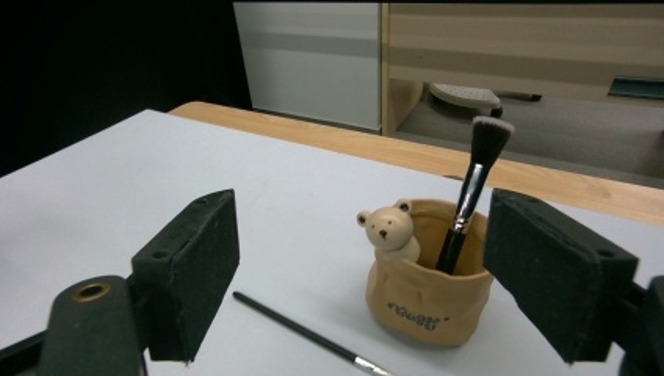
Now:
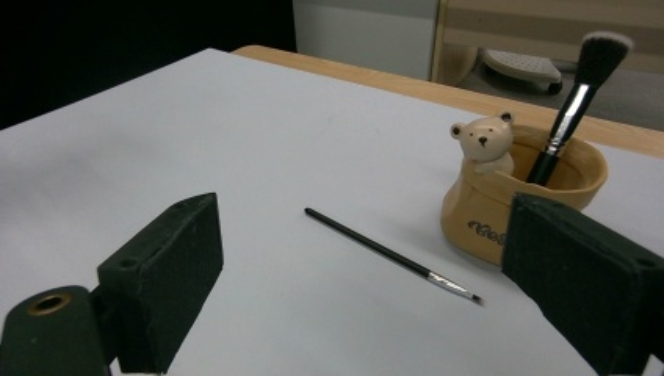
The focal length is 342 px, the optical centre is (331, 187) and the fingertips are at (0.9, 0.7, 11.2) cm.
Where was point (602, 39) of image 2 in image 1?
[487, 125]
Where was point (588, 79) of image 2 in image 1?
[480, 159]
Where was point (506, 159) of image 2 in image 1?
[411, 244]
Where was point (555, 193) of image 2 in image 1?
[455, 280]
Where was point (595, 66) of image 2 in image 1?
[485, 150]
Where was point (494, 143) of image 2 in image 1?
[394, 234]
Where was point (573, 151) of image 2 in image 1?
[478, 225]
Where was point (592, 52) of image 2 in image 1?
[480, 136]
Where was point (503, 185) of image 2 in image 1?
[409, 272]
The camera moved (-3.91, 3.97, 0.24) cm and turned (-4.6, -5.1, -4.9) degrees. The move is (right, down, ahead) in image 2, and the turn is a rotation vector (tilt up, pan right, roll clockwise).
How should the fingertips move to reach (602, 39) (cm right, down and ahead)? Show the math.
Match in image 1: (487, 125)
Lens distortion: small
Without the rotation = (487, 125) rotated by (4.6, 5.1, 4.9) degrees = (535, 108)
Disparity in y = 108 - 39 = 69 px
Pixels from centre = 108 - 187 = -79 px
Depth = (focal length * move down - pixels from centre * move ahead) / disparity = (342 * 3.97 - (-79) * 0.24) / 69 = (1357.74 - (-18.96)) / 69 = 1376.7 / 69 = 20.0 cm
Right of the camera ~ 16.0 cm
Down from the camera ~ -8.8 cm
Offset = (right, down, depth) - fingertips = (16.0, -8.8, 20.0) - (0.9, 0.7, 11.2) = (15.1, -9.5, 8.8) cm
Between the fingers? no
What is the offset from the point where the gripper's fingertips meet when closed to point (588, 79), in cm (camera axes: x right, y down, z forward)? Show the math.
Match in image 1: (480, 159)
Lens distortion: small
Without the rotation = (480, 159) rotated by (4.6, 5.1, 4.9) degrees = (522, 144)
Disparity in x = 522 - 588 = -66 px
Pixels from centre = 522 - 331 = 191 px
Depth = (focal length * move right - pixels from centre * move ahead) / disparity = (342 * (-3.91) - 191 * 0.24) / (-66) = (-1337.22 - 45.84) / (-66) = -1383.06 / (-66) = 21.0 cm
Right of the camera ~ 16.0 cm
Down from the camera ~ -6.8 cm
Offset = (right, down, depth) - fingertips = (16.0, -6.8, 21.0) - (0.9, 0.7, 11.2) = (15.1, -7.5, 9.8) cm
Between the fingers? no
